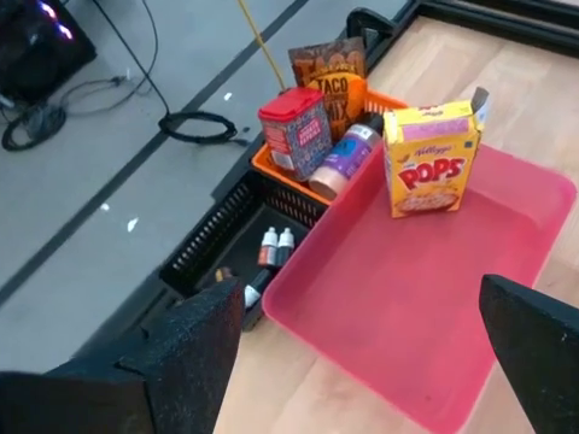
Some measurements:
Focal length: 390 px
Does the part of the orange basket seen at x=380, y=103 fall inside the left half of the frame?
no

To keep the part of the orange basket seen at x=380, y=103 in view, which half of the photo should you cover, the right or left?
left

